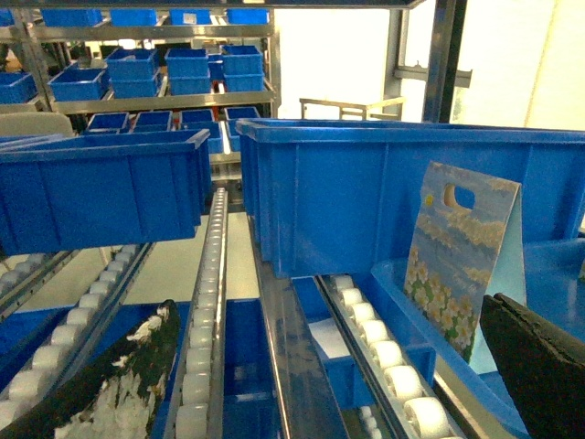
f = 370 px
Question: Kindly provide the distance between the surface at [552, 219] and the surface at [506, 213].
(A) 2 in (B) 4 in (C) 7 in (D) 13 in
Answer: D

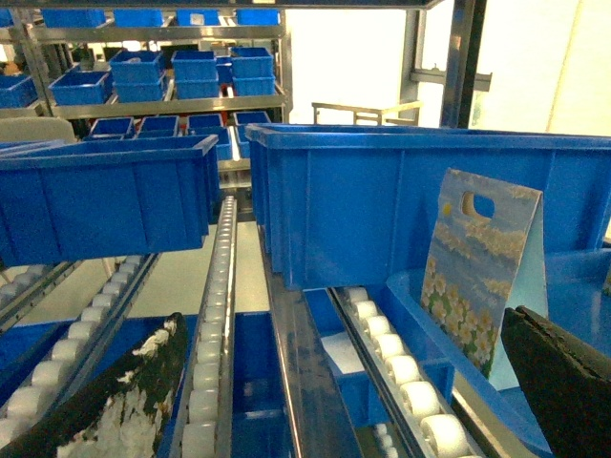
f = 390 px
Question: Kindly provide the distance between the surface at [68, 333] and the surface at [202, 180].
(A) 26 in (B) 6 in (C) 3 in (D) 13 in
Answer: D

